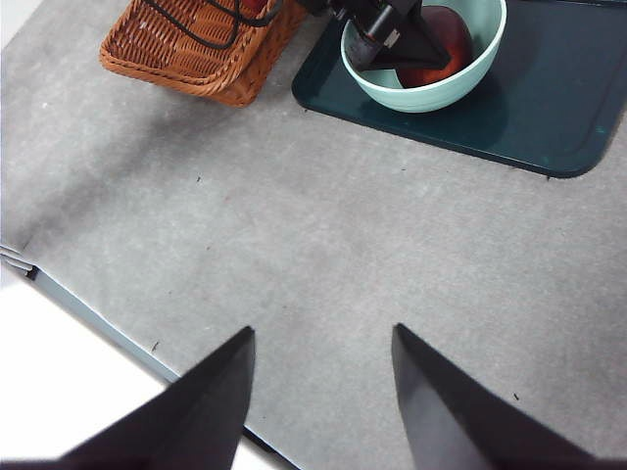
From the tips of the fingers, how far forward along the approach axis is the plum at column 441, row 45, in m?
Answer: 0.239 m
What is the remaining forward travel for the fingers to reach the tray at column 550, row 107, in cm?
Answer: 23.2 cm
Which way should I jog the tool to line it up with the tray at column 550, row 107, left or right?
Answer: Right
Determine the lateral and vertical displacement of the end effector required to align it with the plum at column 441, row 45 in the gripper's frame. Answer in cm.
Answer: 8.5 cm right, 8.3 cm up
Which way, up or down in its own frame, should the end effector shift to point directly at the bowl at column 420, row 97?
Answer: Up
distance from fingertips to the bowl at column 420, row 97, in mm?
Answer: 238 mm
